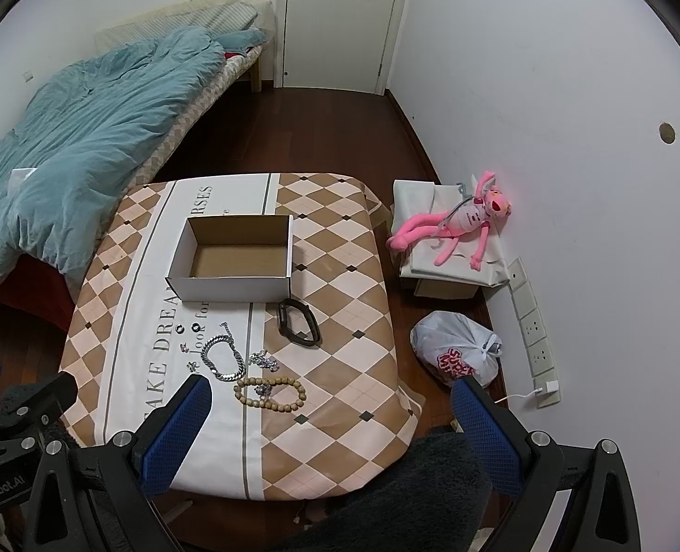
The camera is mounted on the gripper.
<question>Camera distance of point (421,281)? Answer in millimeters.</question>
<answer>858 millimetres</answer>
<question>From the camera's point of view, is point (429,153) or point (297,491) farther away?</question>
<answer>point (429,153)</answer>
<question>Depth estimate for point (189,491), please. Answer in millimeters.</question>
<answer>268 millimetres</answer>
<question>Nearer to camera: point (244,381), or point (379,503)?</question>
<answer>point (379,503)</answer>
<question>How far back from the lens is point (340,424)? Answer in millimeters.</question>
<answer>331 millimetres</answer>
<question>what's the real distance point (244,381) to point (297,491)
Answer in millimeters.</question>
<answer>165 millimetres</answer>
